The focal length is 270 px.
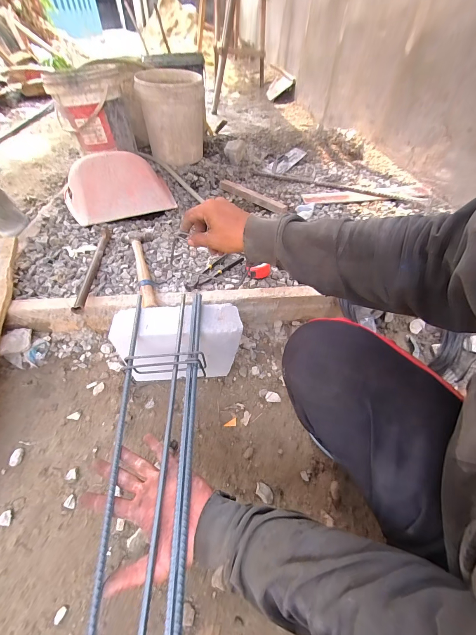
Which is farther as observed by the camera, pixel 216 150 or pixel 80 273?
pixel 216 150

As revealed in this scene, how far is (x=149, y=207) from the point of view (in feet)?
3.80

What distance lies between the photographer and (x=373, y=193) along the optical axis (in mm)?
1282

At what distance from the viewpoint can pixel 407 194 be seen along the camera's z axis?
49.67 inches

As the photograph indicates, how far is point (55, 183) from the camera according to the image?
1.62 m

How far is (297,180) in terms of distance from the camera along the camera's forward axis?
1427 millimetres

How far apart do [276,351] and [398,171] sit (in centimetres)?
140.7

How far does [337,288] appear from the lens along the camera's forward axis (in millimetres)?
415

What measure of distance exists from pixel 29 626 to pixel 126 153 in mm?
1427

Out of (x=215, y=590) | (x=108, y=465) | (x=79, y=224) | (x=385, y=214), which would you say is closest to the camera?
(x=108, y=465)

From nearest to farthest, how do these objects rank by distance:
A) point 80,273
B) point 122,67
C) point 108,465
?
point 108,465, point 80,273, point 122,67

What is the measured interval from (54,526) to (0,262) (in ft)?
2.26

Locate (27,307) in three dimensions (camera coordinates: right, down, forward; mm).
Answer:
(-565, -27, 727)

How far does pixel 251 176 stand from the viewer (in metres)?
1.48

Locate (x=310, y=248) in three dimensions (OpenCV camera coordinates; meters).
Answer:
(0.102, -0.097, 0.380)

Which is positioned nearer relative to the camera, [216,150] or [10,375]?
[10,375]

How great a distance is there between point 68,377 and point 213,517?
1.822 ft

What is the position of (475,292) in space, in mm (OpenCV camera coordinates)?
(226, -24, 258)

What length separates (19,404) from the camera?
2.160 feet

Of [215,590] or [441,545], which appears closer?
[441,545]

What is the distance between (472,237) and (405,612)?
1.086 ft

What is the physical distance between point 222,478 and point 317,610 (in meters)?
0.33

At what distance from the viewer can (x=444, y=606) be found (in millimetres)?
215
